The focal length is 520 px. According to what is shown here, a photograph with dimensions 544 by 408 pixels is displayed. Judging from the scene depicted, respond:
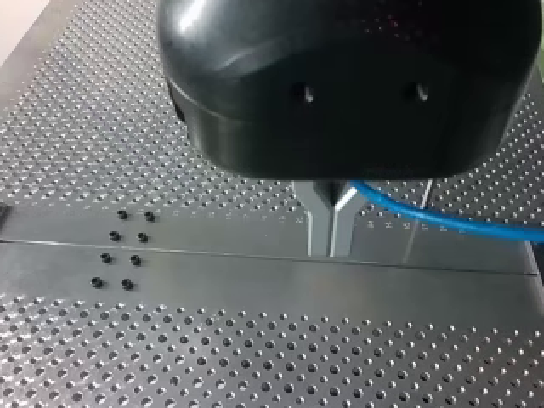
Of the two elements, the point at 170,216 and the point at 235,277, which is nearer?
the point at 235,277

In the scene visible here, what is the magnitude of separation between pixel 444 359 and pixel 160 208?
13.40 inches

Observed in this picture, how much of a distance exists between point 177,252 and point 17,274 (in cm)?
15.9

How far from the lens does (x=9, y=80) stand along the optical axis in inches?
29.81

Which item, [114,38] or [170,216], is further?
[114,38]

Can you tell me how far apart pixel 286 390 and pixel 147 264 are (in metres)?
0.20

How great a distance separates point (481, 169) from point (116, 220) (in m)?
0.44

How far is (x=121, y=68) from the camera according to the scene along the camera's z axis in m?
0.78

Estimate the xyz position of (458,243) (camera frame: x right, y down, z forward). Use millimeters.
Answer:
(202, 43, 552)

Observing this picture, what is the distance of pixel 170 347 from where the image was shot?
0.48 m

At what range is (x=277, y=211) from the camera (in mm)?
586

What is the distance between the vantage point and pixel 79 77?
0.76 m

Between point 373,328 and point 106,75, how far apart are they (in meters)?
0.53

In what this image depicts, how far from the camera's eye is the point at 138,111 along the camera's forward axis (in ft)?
2.33

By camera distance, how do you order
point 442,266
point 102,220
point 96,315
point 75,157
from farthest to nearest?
point 75,157
point 102,220
point 442,266
point 96,315

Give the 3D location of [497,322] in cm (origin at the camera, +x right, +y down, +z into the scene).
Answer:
(21.7, 11.4, 48.7)

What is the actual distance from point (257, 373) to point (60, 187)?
0.33m

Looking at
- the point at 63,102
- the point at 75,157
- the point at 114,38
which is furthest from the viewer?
the point at 114,38

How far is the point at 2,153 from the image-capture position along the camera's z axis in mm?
654

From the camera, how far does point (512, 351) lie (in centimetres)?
46.7

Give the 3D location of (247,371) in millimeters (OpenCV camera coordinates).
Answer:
(-22, 149, 458)

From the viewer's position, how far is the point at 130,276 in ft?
1.73

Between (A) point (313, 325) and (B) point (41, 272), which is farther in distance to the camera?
(B) point (41, 272)
